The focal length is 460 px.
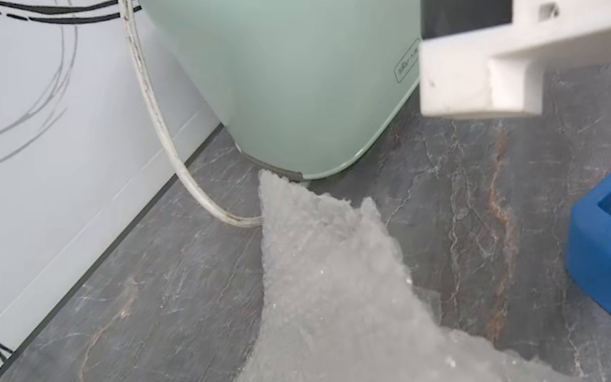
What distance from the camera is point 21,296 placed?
453 millimetres

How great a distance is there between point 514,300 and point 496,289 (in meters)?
0.01

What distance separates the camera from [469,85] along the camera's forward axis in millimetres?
123

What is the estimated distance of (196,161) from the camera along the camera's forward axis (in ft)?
1.56

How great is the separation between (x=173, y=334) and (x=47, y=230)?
165mm

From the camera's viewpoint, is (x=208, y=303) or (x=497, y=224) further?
(x=208, y=303)

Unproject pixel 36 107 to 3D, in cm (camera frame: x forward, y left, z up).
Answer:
(43.6, 19.5, 5.8)

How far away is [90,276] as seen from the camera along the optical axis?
44.1 centimetres

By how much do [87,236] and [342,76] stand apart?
28.1 centimetres

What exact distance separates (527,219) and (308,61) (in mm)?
169

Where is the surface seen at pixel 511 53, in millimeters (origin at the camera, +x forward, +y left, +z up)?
(114, -53, 34)

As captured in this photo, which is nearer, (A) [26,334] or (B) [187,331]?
(B) [187,331]

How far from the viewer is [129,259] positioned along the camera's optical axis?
0.42 meters

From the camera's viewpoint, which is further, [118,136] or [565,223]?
[118,136]

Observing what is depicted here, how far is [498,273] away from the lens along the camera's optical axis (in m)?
0.27

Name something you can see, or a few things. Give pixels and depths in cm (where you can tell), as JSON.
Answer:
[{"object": "clear bubble-wrap sheet", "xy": [324, 354]}, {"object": "mint-green toaster", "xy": [297, 16], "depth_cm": 29.0}]

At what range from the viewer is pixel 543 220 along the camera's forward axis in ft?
0.90

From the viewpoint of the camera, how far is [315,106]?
32.2 cm
